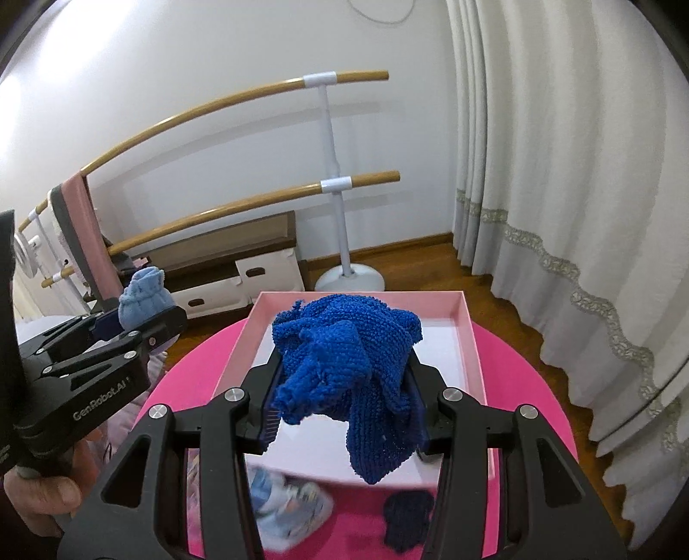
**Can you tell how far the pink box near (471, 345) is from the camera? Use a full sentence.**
The distance between the camera and the pink box near (471, 345) comes out to 0.272 metres.

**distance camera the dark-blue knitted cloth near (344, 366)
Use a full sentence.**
The estimated depth of the dark-blue knitted cloth near (344, 366) from the camera is 0.076 metres.

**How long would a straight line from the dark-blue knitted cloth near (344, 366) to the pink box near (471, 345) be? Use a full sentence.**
The distance of the dark-blue knitted cloth near (344, 366) from the pink box near (471, 345) is about 0.250 metres.

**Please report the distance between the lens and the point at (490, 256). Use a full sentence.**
The point at (490, 256) is at a depth of 1.246 metres.

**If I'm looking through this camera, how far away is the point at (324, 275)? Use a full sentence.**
From the lens, the point at (324, 275) is about 1.474 metres away.

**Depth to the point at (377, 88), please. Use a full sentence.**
The camera sees the point at (377, 88) at a depth of 1.077 metres.

